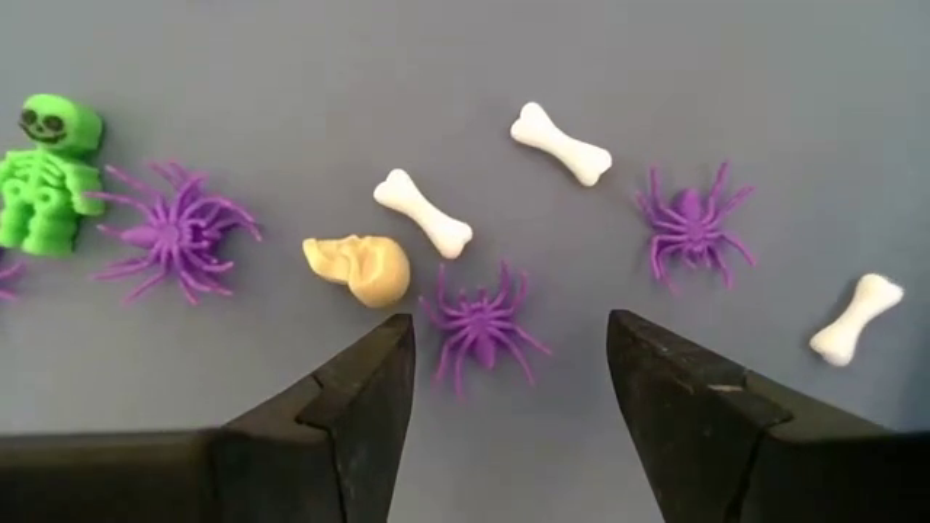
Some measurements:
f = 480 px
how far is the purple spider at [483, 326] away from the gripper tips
I estimate 0.008 metres.
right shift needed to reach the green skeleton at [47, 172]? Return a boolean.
false
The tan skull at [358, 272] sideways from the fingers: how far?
It's 0.034 metres left.
